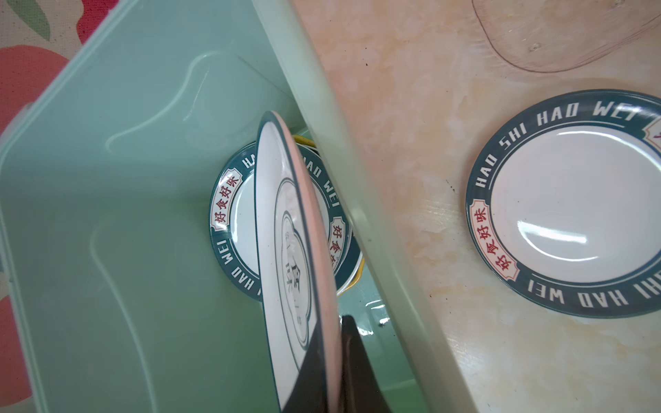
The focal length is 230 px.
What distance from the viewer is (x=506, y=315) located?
23.3 centimetres

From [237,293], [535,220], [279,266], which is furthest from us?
[237,293]

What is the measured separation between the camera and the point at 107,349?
0.565 ft

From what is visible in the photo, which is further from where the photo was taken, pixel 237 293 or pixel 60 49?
pixel 60 49

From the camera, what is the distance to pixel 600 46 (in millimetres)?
207

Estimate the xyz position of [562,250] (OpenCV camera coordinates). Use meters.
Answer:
(0.215, 0.047, 0.217)

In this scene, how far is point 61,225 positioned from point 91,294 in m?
0.055

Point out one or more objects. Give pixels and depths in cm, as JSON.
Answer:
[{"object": "yellow plate", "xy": [359, 275], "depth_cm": 24.6}]

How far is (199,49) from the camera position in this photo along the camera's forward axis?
0.152 m

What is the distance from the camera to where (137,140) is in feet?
0.657

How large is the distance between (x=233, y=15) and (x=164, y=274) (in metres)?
0.217

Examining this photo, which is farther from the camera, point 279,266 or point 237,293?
point 237,293

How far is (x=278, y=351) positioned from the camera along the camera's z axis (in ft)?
0.569

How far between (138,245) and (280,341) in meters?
0.158

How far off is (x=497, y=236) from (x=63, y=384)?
356mm

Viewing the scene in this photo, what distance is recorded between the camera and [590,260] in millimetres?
211

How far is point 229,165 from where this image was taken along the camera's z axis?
0.900 feet

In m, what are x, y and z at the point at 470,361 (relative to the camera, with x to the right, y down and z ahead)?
(0.144, 0.162, 0.243)
